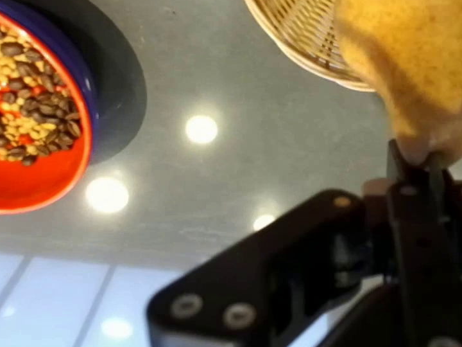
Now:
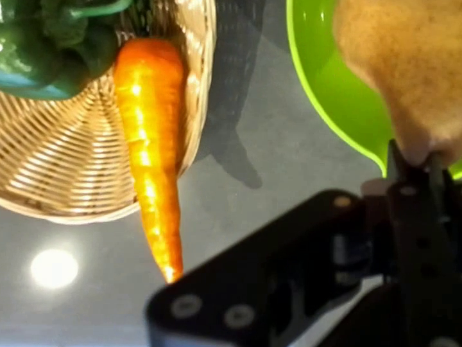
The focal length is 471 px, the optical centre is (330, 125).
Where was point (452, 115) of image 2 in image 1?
moved
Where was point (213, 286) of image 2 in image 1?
on the gripper
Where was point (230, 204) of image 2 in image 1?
out of view
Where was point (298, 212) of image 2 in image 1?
on the gripper
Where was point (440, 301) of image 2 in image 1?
on the gripper
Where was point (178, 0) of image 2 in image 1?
out of view
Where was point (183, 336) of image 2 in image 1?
on the gripper
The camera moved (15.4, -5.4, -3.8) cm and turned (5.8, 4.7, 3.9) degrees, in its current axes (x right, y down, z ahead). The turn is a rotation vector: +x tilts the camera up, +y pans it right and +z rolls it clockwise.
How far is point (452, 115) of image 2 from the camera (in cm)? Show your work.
Same point in image 1: it moved, so can't triangulate
Depth ≈ 14.2 cm
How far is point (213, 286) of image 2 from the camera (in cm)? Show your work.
Same point in image 1: it moves with the camera, so can't triangulate
Depth ≈ 9.0 cm
